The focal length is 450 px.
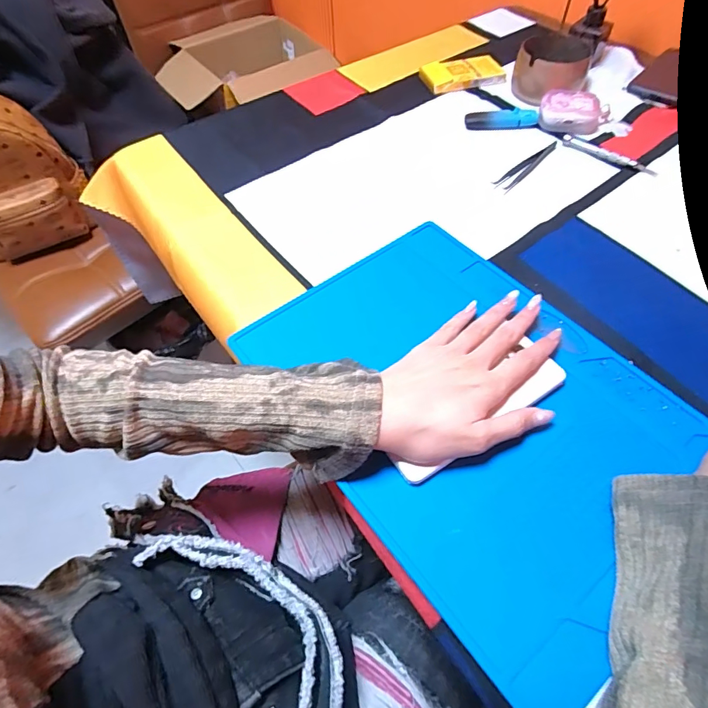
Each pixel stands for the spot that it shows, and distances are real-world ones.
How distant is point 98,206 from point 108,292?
1.047ft

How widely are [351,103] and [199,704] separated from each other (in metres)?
0.622

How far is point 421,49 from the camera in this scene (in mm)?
657

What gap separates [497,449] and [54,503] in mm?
1221

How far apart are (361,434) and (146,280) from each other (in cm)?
57.9

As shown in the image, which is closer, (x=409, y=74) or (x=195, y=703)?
(x=195, y=703)

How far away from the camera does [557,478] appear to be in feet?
0.970

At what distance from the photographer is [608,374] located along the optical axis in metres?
0.340

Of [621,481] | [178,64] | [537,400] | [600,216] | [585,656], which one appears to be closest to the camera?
[585,656]

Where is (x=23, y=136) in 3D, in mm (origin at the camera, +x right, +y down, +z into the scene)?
(-544, -358, 742)

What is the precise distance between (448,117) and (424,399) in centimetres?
53.5

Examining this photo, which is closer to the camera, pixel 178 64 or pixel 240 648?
pixel 240 648

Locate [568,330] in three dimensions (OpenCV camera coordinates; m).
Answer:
(0.173, -0.019, 0.364)

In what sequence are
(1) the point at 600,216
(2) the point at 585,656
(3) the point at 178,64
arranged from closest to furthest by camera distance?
1. (2) the point at 585,656
2. (1) the point at 600,216
3. (3) the point at 178,64

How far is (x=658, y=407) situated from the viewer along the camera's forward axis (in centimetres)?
32.3

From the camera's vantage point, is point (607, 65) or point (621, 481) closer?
point (621, 481)

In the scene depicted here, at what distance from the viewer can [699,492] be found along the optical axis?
0.796 ft

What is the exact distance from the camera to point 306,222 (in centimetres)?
76.0

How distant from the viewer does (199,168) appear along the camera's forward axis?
49.4cm

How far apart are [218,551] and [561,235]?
0.419m

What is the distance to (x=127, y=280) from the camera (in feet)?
2.769

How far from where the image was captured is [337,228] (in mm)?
771

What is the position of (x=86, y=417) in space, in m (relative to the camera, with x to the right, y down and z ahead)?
(-0.175, 0.041, 0.294)
